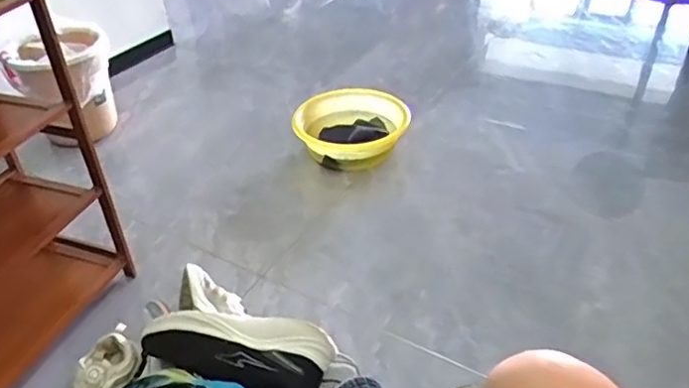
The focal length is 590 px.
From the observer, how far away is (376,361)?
103.8 centimetres

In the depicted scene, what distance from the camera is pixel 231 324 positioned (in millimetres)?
838

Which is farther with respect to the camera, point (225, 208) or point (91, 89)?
point (91, 89)

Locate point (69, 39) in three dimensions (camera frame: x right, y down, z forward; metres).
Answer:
(-0.738, -0.416, 1.564)

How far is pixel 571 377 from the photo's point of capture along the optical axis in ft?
1.591

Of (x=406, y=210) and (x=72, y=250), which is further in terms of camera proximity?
(x=406, y=210)

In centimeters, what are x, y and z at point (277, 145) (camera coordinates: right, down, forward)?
(-17.7, -12.8, 156.0)

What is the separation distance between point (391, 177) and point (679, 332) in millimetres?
686

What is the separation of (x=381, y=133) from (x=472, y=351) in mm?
648

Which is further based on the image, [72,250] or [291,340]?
[72,250]

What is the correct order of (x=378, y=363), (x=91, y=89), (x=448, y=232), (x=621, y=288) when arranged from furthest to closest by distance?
(x=91, y=89) → (x=448, y=232) → (x=621, y=288) → (x=378, y=363)

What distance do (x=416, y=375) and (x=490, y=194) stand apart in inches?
21.74

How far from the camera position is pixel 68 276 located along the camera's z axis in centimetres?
116.0

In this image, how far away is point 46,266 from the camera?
1.153 m

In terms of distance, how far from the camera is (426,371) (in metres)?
1.017

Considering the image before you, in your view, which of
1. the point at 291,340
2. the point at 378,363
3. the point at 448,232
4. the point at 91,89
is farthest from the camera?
the point at 91,89

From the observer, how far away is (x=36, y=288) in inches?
45.39

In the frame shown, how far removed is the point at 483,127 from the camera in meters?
1.652

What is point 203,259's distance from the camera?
1244mm

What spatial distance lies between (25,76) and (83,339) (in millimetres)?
741

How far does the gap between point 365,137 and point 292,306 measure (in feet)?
1.764

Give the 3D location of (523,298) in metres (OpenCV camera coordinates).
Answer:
(0.348, 0.203, 1.172)

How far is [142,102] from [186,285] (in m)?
0.852
